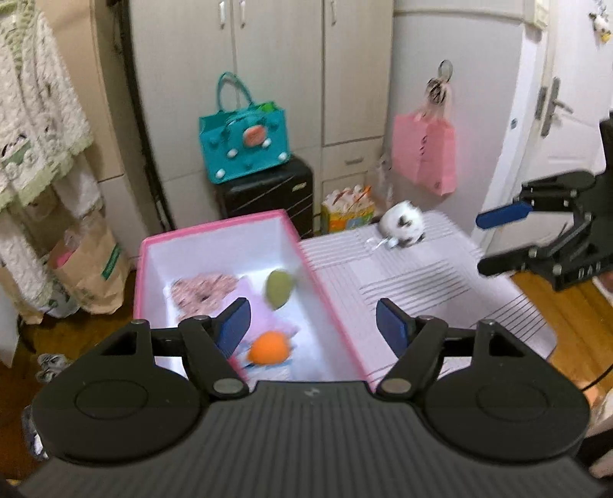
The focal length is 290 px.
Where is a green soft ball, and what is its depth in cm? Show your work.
Pixel: (279, 287)
Edges: (265, 284), (290, 295)
Size in the image = √((290 − 265)² + (295 − 284)²) = 27 px
Physical size ≈ 3.9 cm
Depth = focal length × physical size / size in the image = 290 × 3.9 / 27 = 41.9 cm
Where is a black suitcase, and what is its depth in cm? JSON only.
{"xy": [267, 191], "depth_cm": 98.1}
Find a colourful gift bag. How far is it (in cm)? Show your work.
Pixel: (346, 211)
Edges: (321, 215), (373, 201)
Size in the image = √((373 − 321)² + (215 − 201)²) = 54 px
Physical size ≈ 26.8 cm
Depth = focal length × physical size / size in the image = 290 × 26.8 / 54 = 143.9 cm
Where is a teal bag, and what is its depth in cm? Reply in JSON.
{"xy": [245, 145], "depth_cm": 90.0}
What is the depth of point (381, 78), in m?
1.131
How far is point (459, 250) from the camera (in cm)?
50.8
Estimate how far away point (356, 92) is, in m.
1.127
